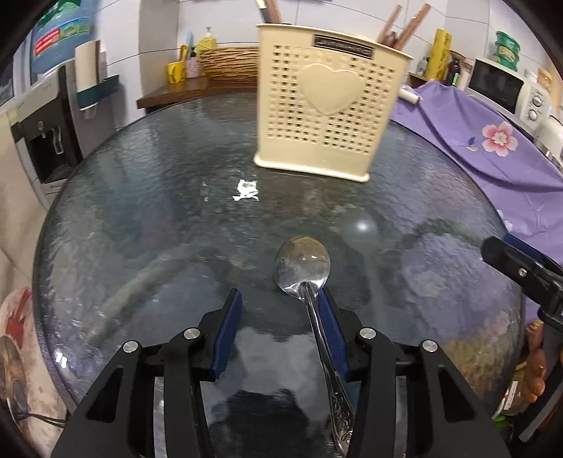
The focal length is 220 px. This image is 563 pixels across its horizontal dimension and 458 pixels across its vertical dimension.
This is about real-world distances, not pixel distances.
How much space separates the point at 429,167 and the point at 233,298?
399 millimetres

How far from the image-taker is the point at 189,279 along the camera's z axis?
137 mm

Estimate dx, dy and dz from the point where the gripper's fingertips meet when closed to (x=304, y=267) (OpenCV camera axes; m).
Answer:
(0.016, -0.014, 0.014)

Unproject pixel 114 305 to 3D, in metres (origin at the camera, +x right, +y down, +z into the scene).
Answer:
(-0.118, 0.049, 0.114)

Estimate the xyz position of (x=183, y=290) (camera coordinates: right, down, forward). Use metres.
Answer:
(-0.065, 0.036, 0.131)

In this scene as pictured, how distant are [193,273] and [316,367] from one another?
101 millimetres

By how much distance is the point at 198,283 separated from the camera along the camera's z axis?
136 mm

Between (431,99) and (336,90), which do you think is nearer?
(336,90)

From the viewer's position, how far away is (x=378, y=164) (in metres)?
0.278

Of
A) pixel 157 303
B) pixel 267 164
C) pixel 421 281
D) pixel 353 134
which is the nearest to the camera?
pixel 157 303

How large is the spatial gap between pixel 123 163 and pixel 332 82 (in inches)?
11.00

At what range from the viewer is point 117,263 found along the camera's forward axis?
0.136m

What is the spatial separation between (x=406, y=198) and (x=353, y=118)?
0.119 meters

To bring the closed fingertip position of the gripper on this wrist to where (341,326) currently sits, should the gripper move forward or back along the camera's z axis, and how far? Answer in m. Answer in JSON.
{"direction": "back", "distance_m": 0.048}

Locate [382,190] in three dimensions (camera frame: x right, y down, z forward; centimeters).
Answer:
(12.0, -5.5, 23.2)

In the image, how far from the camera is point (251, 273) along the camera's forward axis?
14.6 centimetres

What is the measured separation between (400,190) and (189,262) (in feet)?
0.818

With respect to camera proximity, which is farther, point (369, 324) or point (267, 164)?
point (267, 164)

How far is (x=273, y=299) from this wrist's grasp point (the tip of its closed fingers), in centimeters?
0.9

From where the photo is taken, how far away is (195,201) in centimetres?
18.8

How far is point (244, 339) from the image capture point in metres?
0.116

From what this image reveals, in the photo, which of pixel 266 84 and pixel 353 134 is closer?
pixel 266 84

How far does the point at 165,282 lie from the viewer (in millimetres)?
133

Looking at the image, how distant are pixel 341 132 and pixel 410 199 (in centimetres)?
12.2

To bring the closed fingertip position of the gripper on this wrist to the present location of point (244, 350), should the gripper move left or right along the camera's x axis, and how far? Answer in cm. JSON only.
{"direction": "left", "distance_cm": 2.1}

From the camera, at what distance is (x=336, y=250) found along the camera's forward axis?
0.547 feet

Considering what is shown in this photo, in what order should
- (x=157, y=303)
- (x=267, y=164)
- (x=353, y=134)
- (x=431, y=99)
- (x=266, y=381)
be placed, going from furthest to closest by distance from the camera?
1. (x=431, y=99)
2. (x=267, y=164)
3. (x=353, y=134)
4. (x=157, y=303)
5. (x=266, y=381)
